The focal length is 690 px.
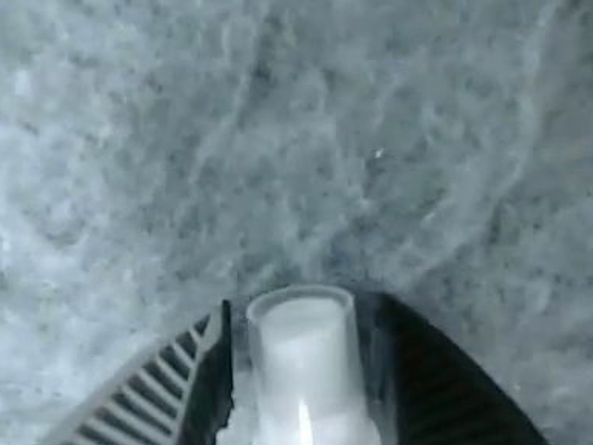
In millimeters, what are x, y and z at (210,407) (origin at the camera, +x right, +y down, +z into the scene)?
(-14, 29, 108)

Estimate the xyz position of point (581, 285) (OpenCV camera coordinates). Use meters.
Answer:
(0.047, 0.010, 0.113)

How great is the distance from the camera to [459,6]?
0.10 m

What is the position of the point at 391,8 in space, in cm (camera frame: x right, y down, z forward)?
(1.3, -3.0, 9.8)

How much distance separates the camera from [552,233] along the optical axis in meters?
0.11

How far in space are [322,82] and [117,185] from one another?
3.5 cm

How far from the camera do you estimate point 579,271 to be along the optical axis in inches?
4.41

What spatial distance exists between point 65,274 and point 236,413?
39mm

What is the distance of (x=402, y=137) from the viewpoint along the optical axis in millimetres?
105

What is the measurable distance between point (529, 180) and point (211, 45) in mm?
52

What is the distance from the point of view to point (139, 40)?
100 millimetres

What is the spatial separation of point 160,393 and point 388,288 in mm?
40

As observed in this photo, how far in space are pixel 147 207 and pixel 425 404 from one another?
0.05 meters

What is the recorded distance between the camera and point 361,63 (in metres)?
0.10

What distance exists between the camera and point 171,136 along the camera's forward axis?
0.346 ft

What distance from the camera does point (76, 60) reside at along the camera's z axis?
102mm

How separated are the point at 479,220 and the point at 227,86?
0.04 metres

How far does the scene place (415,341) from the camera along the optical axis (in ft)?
0.36
